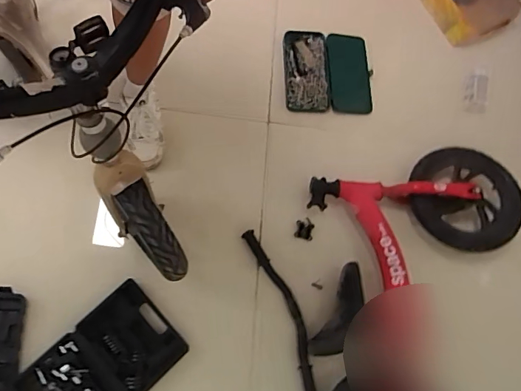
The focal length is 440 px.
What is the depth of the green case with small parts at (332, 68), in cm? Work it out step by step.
Edges: (283, 73), (371, 73)
Real size ≈ 24.3 cm
Size in the image = 371 - 283 = 88 px
Depth = focal length × real size / size in the image = 440 × 24.3 / 88 = 121.5 cm
